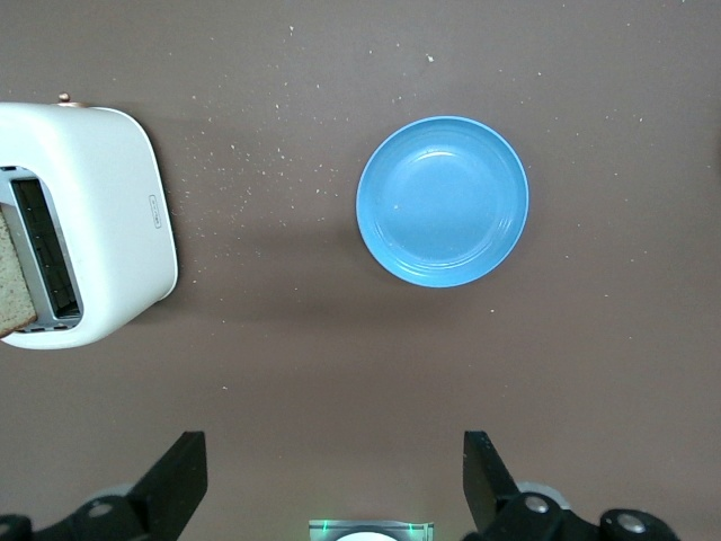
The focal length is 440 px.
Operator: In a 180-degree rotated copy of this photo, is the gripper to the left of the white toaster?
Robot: yes
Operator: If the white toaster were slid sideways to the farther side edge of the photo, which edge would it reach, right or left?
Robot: right
